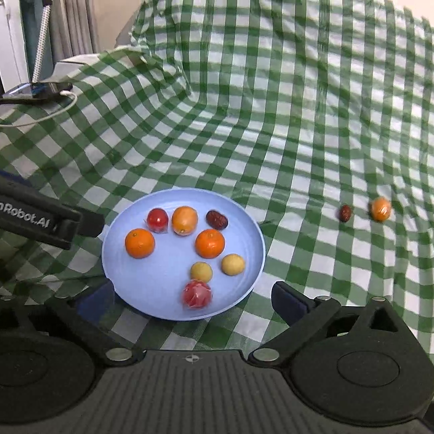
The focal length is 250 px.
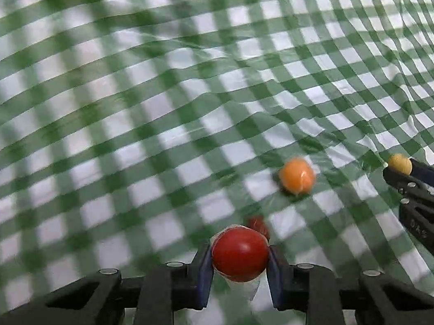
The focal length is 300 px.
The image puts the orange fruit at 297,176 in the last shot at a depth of 0.33 m.
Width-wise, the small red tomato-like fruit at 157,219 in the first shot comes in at 0.03 m.
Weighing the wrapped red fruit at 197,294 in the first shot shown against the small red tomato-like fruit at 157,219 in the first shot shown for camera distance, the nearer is the wrapped red fruit.
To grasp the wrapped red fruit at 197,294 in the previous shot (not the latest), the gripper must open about 0.03 m.
